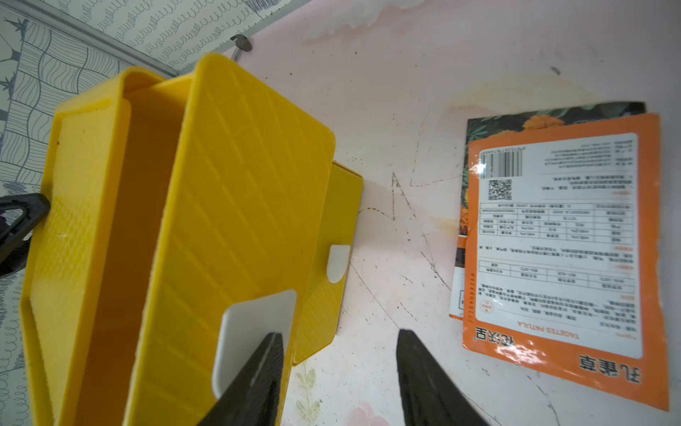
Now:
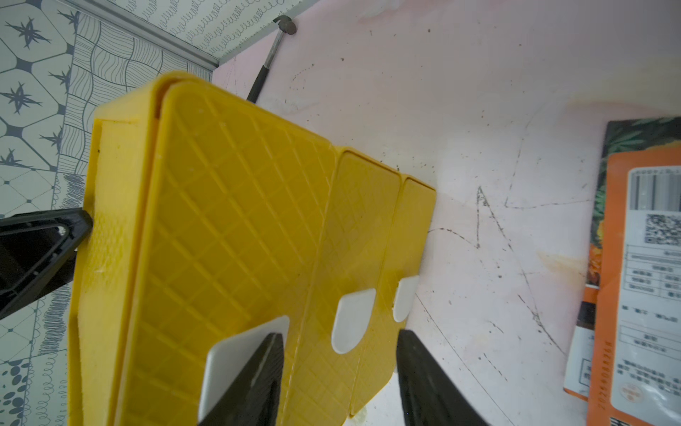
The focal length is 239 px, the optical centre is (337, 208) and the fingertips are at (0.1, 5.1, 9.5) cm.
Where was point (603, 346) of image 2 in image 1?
[470, 277]
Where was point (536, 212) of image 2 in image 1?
[429, 188]
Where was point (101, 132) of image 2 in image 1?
[61, 127]
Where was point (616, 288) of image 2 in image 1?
[475, 234]
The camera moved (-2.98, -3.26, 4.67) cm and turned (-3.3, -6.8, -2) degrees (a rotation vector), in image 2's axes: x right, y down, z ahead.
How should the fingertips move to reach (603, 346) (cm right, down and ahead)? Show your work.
Match in image 1: (470, 277)
Lens distortion: small
Without the rotation = (470, 277) rotated by (3.3, 6.8, 2) degrees = (505, 272)
Parallax in x = 505 − 603 = -98 px
Pixels from centre = 505 − 337 = 168 px
Depth = (focal length × move right − pixels from centre × move ahead) / parallax = (239 × (-2.98) − 168 × 4.67) / (-98) = (-712.22 − 784.56) / (-98) = -1496.78 / (-98) = 15.3 cm
Right of the camera ≈ 17.1 cm
Down from the camera ≈ 8.3 cm
From the fingertips = (right, down, depth) − fingertips = (17.1, 8.3, 15.3) − (0.1, 5.1, 9.5) = (17.0, 3.2, 5.8) cm
Between the fingers? no
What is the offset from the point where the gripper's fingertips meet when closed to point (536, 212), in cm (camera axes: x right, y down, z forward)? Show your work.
Match in image 1: (429, 188)
Lens distortion: small
Without the rotation = (429, 188) rotated by (3.3, 6.8, 2) degrees = (465, 176)
Parallax in x = 465 − 536 = -71 px
Pixels from centre = 465 − 337 = 128 px
Depth = (focal length × move right − pixels from centre × move ahead) / parallax = (239 × (-2.98) − 128 × 4.67) / (-71) = (-712.22 − 597.76) / (-71) = -1309.98 / (-71) = 18.5 cm
Right of the camera = (x − centre x) × depth / focal length = (536 − 337) × 18.5 / 239 = 15.4 cm
Down from the camera = (y − centre y) × depth / focal length = (212 − 208) × 18.5 / 239 = 0.3 cm
From the fingertips = (right, down, depth) − fingertips = (15.4, 0.3, 18.5) − (0.1, 5.1, 9.5) = (15.3, -4.8, 9.0) cm
Between the fingers? no
